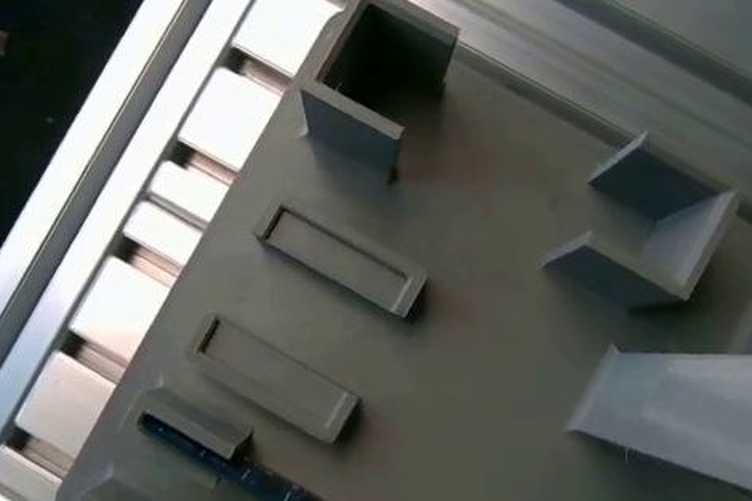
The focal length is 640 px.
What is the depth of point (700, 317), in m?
0.21
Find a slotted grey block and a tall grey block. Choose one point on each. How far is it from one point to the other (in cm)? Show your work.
Slotted grey block: at (389, 47), depth: about 20.1 cm
Tall grey block: at (749, 421), depth: about 12.5 cm
Offset in the image plane: about 12.6 cm
Depth offset = 20.1 - 12.5 = 7.6 cm
Total distance = sqrt(offset in the image plane^2 + depth offset^2) = sqrt(12.6^2 + 7.6^2) = 14.7 cm
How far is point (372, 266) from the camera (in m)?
0.21
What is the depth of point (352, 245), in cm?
20.8
